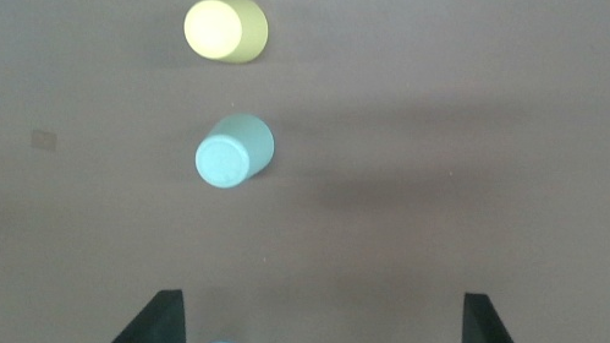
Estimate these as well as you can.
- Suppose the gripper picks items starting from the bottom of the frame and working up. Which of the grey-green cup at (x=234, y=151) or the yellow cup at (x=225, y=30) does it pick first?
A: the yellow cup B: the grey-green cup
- B
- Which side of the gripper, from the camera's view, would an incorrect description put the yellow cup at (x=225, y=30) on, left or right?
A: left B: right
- B
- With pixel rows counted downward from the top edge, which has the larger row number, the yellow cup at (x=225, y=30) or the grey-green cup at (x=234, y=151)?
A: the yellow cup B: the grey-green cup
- B
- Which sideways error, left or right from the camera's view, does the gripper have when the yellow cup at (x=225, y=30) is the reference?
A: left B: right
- B
